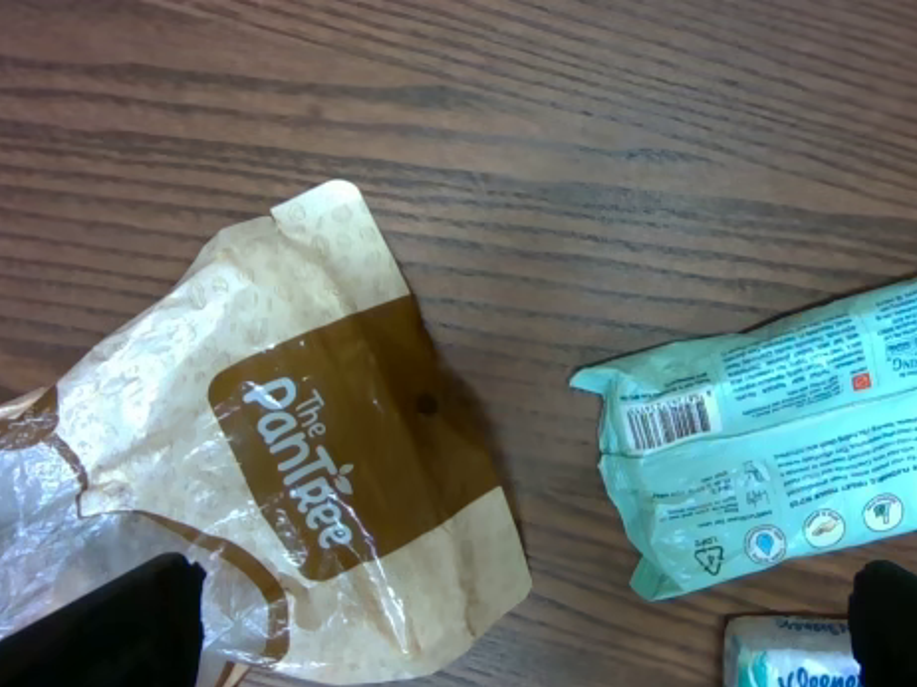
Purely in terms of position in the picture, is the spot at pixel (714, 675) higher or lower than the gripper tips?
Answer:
Lower.
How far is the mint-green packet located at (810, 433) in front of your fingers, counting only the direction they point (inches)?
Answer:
Approx. 3.7 in.
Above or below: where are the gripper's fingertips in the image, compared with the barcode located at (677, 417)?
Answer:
Below.
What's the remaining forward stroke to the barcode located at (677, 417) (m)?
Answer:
Approx. 0.096 m.
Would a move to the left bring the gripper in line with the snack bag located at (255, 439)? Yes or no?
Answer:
Yes.
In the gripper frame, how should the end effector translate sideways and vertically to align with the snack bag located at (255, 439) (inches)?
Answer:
Left 3.2 in, then down 1.0 in.
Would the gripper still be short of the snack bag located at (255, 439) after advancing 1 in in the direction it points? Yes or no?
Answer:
Yes.
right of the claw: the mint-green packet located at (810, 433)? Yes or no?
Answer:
Yes.
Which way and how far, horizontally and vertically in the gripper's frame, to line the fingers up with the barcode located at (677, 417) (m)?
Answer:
Right 0.040 m, then down 0.026 m.
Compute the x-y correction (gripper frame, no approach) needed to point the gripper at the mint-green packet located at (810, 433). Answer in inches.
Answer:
Right 3.2 in, then down 1.2 in.
